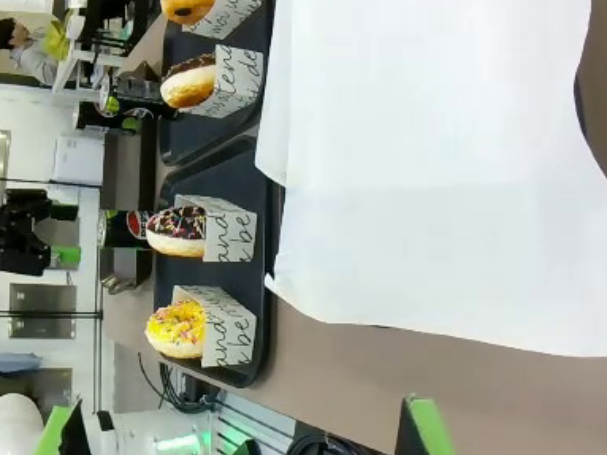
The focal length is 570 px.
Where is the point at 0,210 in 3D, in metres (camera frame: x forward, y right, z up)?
(0.625, -0.363, 0.023)

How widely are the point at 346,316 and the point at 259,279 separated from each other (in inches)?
7.44

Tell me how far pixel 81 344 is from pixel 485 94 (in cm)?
431.2

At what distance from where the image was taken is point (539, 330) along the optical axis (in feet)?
0.88

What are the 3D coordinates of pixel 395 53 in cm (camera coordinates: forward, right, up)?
(38.4, 6.6, 12.0)

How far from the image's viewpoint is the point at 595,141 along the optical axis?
27.8cm

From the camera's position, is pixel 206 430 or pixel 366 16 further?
pixel 206 430

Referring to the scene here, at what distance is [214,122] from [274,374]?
32.3 cm

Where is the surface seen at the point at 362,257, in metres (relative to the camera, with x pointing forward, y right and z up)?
(0.410, 0.042, -0.021)

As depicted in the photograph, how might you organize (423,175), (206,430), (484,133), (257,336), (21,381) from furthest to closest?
1. (21,381)
2. (206,430)
3. (257,336)
4. (423,175)
5. (484,133)

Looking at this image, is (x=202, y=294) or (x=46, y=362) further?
(x=46, y=362)

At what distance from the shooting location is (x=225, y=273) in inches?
25.26

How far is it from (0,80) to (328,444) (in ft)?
13.70

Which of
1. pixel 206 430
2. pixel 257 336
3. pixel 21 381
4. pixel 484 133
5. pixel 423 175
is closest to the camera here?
pixel 484 133

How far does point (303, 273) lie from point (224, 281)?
0.682 feet

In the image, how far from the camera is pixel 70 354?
13.351 feet

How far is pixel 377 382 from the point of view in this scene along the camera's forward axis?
1.355 feet

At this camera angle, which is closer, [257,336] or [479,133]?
[479,133]

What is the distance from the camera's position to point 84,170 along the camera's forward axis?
3.70 metres

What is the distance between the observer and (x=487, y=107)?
314mm

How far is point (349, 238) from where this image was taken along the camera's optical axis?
0.42 meters

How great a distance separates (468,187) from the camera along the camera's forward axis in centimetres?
33.1

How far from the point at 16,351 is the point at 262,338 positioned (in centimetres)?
402.9
